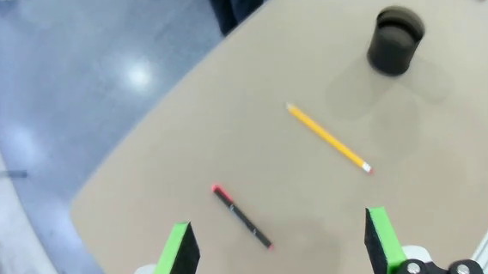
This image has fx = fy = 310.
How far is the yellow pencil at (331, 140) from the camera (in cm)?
51.3
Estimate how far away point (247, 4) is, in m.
1.206
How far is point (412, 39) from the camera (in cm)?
48.5
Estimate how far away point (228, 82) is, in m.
0.559
